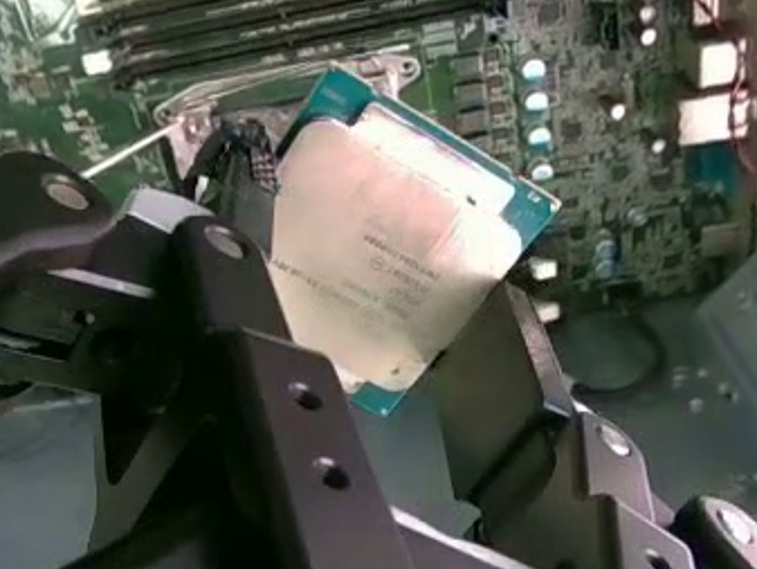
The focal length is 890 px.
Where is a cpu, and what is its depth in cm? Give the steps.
Position in the image: (396, 250)
Opposite edges: (275, 187), (474, 309)
Apparent size = sqrt((474 - 275)^2 + (309 - 187)^2) = 233 px
Actual size ≈ 4.2 cm
Depth = focal length * actual size / apparent size = 890 * 4.2 / 233 = 16.0 cm
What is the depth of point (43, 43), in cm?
33.4
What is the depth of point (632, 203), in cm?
35.8
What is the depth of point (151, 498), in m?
0.10
